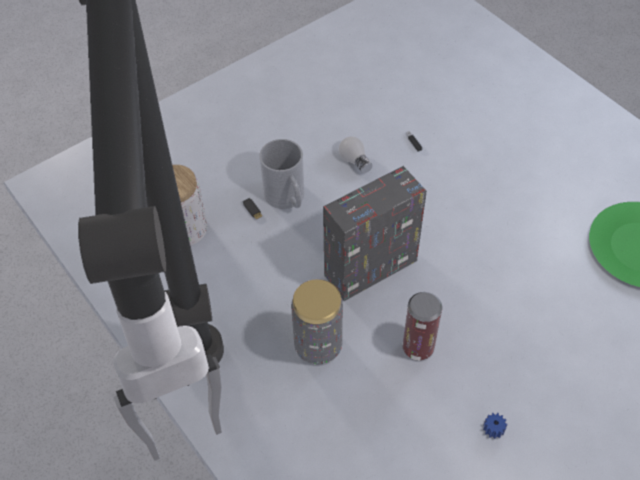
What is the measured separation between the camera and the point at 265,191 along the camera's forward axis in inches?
61.41

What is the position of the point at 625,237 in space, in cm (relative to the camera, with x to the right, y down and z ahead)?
(54.8, -0.4, 152.0)

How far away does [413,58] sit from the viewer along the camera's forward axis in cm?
180.8

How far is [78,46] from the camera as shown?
3130 mm

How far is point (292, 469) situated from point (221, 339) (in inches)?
9.46

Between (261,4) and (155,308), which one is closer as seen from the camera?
(155,308)

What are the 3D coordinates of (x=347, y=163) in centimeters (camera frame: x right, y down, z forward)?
(5.3, -14.8, 163.8)

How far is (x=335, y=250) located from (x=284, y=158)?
27.8 cm

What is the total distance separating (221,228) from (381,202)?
0.357 metres

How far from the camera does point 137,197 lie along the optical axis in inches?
29.03

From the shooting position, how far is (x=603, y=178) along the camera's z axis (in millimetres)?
1606

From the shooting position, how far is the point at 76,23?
10.518 feet

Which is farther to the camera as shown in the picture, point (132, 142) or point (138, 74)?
point (138, 74)

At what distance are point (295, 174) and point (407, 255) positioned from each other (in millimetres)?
246

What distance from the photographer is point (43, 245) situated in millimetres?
2601

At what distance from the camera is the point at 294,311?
1.296m

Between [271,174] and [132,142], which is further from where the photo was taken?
[271,174]
